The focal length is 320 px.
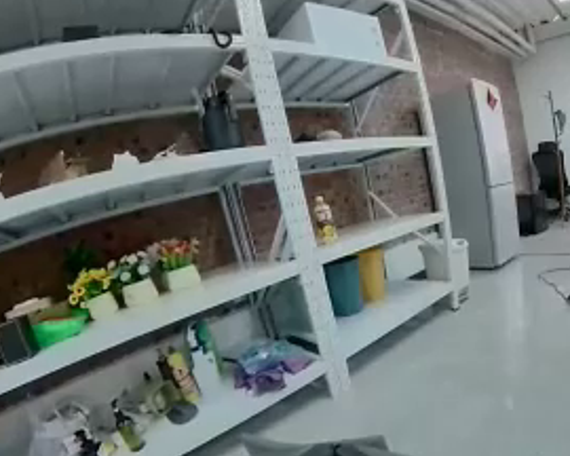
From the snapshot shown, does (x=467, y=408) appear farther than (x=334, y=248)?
No

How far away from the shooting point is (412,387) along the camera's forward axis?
1015 mm

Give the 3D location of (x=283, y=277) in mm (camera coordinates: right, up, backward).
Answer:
(-6, -162, -1053)

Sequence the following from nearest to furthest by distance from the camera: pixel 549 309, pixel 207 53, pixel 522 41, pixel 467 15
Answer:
pixel 207 53 < pixel 549 309 < pixel 467 15 < pixel 522 41

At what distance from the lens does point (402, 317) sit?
53.21 inches

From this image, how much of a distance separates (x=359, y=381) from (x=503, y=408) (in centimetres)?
57.5

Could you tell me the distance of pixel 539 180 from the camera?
3.69m

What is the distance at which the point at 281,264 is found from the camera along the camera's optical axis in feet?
3.53

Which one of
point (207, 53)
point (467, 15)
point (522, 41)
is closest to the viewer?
point (207, 53)

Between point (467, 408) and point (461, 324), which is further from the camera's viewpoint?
point (461, 324)

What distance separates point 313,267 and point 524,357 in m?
0.91

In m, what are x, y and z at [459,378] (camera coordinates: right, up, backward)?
(0.638, -0.542, -0.969)

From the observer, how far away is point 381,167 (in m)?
2.21

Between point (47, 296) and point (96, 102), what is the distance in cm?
77.5

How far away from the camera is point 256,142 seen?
1.73 metres

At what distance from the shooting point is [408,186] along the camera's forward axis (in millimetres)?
2349

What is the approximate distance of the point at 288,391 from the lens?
3.276 ft

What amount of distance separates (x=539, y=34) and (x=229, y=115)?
4.93 meters

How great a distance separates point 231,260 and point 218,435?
82.9cm

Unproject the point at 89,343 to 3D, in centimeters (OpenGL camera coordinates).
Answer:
(-52.3, -27.5, -75.9)

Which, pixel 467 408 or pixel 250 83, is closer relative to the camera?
pixel 467 408

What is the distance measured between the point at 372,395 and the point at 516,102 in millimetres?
4674

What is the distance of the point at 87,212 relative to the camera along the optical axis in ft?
4.03
